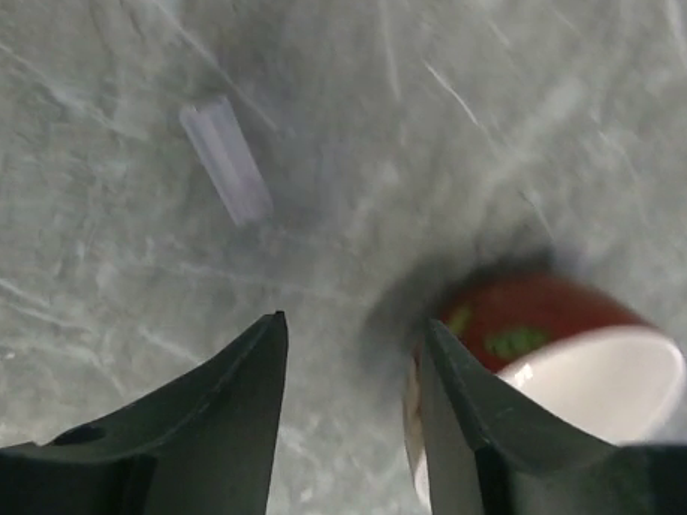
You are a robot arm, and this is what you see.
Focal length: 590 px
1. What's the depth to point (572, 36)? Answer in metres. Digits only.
0.189
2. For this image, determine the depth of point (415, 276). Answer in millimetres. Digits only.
240
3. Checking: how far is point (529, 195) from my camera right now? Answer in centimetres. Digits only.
22.8
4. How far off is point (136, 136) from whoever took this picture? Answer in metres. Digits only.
0.174
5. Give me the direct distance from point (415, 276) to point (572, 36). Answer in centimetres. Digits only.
10.6
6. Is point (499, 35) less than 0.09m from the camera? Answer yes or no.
no
